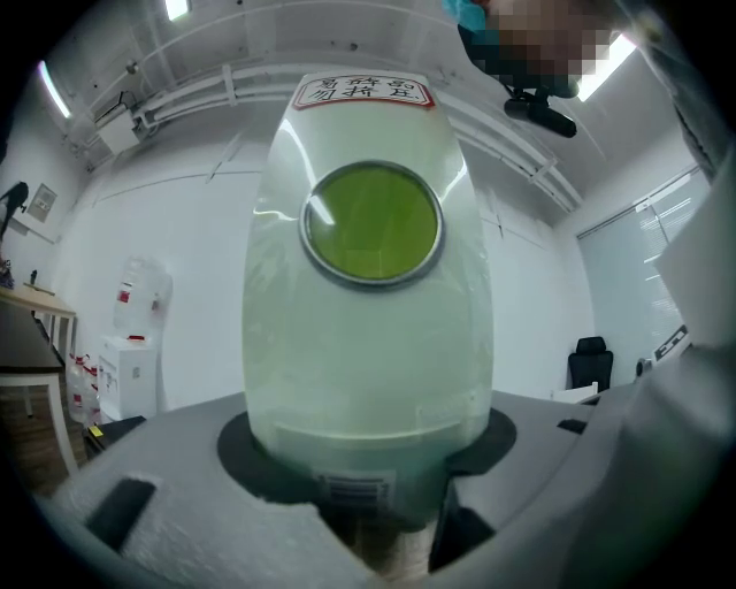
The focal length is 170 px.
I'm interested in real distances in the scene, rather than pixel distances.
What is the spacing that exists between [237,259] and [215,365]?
0.598 metres

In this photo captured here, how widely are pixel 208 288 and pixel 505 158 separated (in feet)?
8.416

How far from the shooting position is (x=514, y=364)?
3.342 ft

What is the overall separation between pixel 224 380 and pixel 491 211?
93.80 inches

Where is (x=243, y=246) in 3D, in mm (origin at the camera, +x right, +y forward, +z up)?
(-734, 871, 275)

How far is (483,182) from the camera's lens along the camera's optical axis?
1463 millimetres

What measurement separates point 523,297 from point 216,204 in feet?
8.100

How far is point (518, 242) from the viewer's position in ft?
4.409

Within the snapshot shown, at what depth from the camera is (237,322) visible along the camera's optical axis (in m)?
0.780

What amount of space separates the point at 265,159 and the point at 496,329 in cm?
219.2

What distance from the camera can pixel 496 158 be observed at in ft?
3.821

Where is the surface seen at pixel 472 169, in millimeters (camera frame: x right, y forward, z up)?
(1085, 1431, 1302)

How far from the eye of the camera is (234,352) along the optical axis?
0.744 meters

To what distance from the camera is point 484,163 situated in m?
1.306

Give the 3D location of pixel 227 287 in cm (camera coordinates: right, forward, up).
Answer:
(-78.2, 80.6, 3.7)

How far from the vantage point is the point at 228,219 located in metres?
0.887

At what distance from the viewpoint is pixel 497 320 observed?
1069mm
